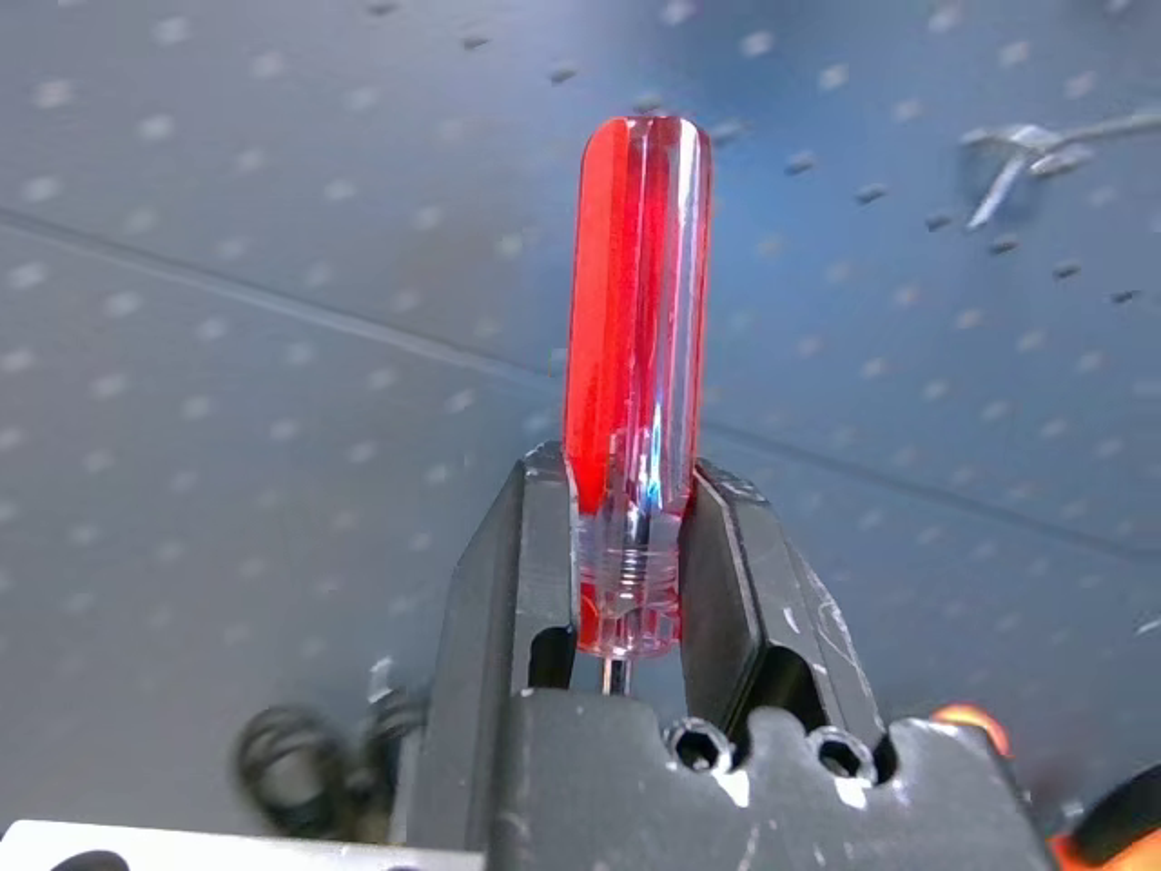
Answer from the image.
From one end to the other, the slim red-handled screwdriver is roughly 8.8 cm.
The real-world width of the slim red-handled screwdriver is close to 2.2 cm.
